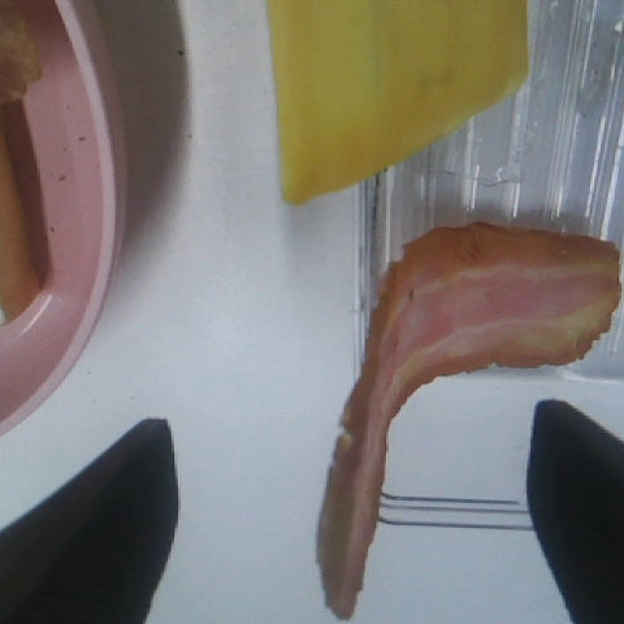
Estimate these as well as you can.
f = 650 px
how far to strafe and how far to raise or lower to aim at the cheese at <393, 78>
That's 0.9 centimeters to the right and 6.6 centimeters up.
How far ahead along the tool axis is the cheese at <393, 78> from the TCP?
1.4 centimeters.
